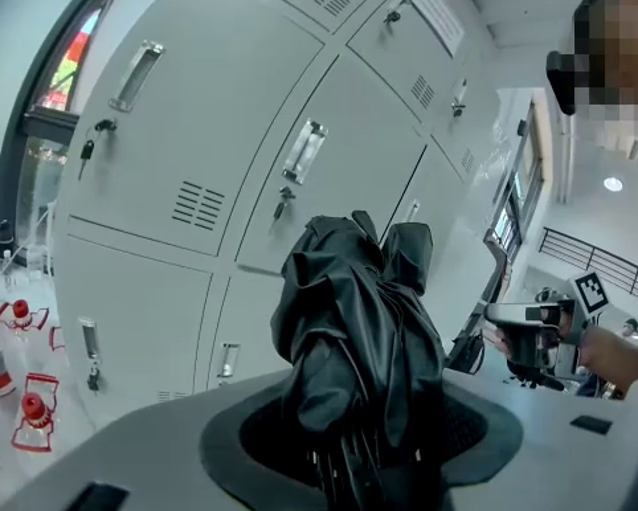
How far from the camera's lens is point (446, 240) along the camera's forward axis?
0.650m

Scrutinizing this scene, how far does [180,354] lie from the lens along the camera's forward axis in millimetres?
386

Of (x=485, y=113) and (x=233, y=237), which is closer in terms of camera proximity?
(x=233, y=237)

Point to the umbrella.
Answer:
(354, 318)

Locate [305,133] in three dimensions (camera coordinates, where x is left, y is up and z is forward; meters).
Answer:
(0.031, 0.217, 0.333)

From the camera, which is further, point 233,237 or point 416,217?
point 416,217

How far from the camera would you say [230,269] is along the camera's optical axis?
1.230ft

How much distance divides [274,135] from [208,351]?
1.511 ft

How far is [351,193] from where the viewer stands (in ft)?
1.363

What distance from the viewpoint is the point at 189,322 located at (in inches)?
14.78

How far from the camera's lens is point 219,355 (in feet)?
1.409

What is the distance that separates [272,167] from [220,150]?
8.8 cm

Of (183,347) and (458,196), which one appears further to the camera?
(458,196)

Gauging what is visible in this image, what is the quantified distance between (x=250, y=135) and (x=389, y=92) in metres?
0.308

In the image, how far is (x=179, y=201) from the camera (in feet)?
0.973

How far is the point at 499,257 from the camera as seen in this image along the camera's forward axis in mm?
1745

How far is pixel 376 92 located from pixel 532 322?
49.7 cm

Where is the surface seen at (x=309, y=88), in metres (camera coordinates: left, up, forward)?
(0.029, 0.293, 0.302)
